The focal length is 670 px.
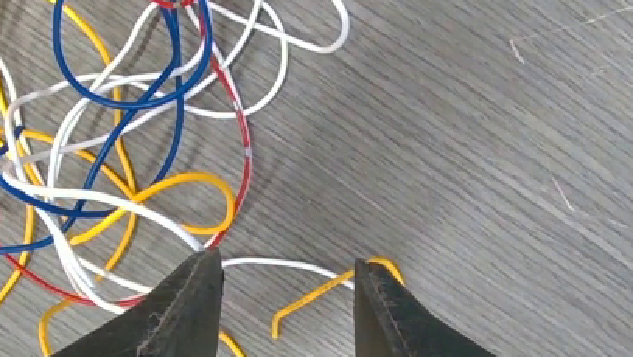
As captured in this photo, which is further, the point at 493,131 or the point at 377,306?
the point at 493,131

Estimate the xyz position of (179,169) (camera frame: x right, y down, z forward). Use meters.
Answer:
(-0.043, -0.003, 0.212)

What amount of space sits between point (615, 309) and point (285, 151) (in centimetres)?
11.8

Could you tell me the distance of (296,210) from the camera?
21.4 cm

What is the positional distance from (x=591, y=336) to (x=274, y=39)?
5.51 inches

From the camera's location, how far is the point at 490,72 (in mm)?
210

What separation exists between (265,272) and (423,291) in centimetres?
5.1

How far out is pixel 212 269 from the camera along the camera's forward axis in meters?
0.137

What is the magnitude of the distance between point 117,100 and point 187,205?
0.040 metres

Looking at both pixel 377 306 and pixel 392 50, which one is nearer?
pixel 377 306

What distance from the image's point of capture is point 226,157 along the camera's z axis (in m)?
0.212

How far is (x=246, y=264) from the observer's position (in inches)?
8.49

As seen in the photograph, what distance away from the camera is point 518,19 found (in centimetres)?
20.8

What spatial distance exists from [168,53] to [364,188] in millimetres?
74

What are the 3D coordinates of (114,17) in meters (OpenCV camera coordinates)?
(-0.062, -0.049, 0.206)

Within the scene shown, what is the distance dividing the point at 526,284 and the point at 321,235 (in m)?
0.068

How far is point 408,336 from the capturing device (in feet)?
0.319

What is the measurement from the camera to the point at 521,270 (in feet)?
0.712

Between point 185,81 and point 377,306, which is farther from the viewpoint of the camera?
point 185,81

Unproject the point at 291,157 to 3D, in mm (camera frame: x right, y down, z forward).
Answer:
(-8, -7, 212)

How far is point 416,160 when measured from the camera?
0.698ft
